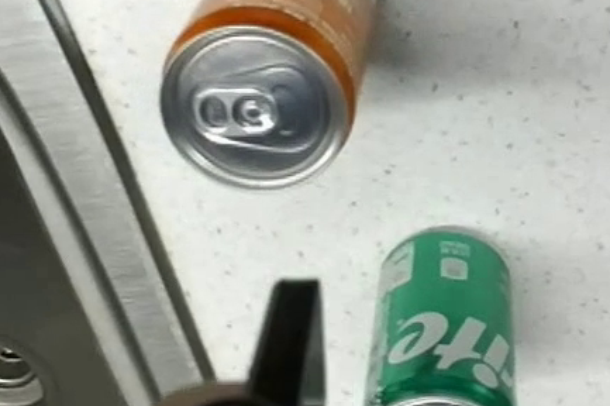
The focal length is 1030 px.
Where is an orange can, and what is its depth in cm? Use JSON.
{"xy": [275, 38], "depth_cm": 28.4}
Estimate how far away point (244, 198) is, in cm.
43.3
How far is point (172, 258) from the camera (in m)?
0.45
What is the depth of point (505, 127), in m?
0.41
